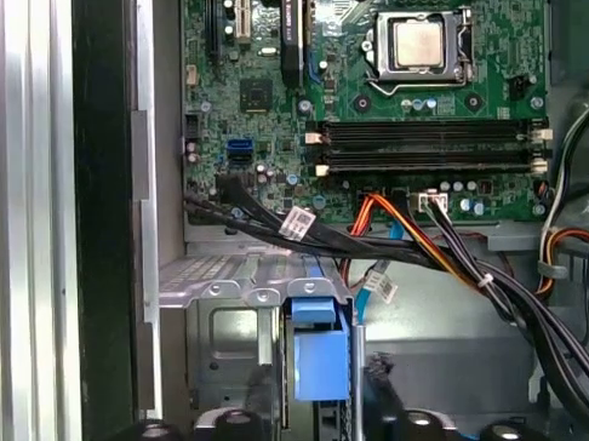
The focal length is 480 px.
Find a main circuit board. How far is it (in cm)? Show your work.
Location: (365, 57)
Edge pixels: (184, 62), (544, 59)
Span in the image = sqrt((544 - 184)^2 + (62 - 59)^2) = 360 px
True span ≈ 24.3 cm
Depth = focal length * true span / span in the image = 480 * 24.3 / 360 = 32.4 cm
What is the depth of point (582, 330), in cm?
27.0
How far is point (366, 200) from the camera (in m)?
0.293
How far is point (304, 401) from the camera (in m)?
0.188
